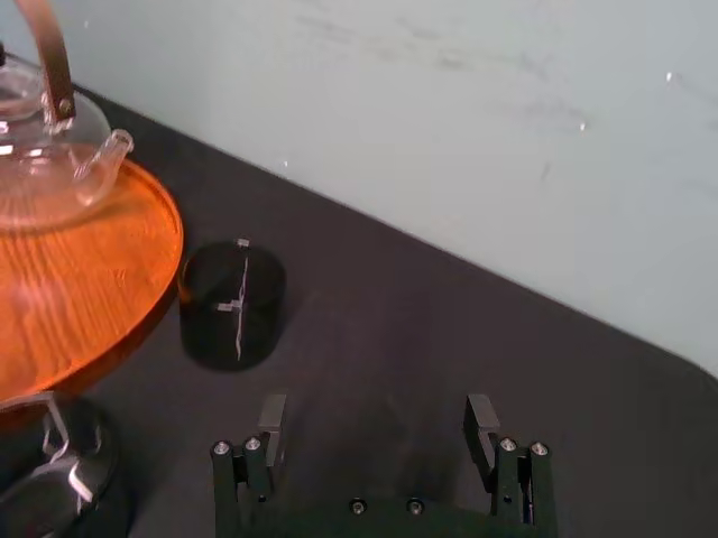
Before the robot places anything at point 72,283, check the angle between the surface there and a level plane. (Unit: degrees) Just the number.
1
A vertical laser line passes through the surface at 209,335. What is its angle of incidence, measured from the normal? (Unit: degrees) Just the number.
89
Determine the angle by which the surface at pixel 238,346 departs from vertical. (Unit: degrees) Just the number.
2
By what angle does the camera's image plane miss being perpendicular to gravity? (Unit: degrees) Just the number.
53
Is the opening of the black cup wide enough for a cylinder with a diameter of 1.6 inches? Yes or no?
yes
